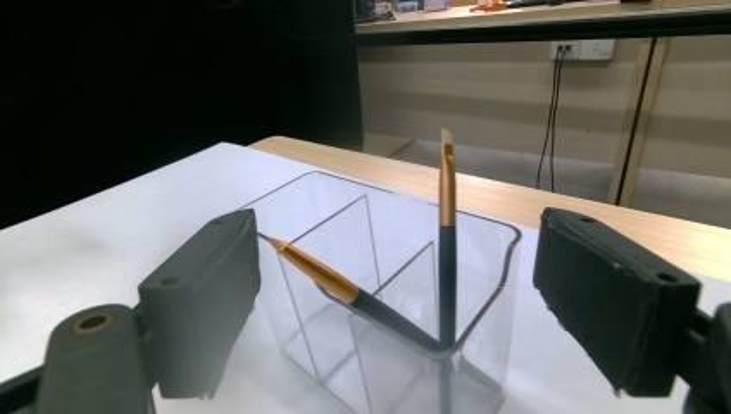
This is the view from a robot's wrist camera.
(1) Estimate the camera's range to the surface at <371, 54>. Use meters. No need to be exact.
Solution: 1.65 meters
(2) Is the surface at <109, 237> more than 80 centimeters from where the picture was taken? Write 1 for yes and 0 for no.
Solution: 0
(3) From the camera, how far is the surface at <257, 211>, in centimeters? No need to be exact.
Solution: 20 centimeters
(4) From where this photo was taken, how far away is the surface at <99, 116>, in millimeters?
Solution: 881 millimeters
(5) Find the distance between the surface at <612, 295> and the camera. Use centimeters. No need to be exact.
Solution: 7 centimeters
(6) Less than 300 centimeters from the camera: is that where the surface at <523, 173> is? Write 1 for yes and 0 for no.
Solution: 1
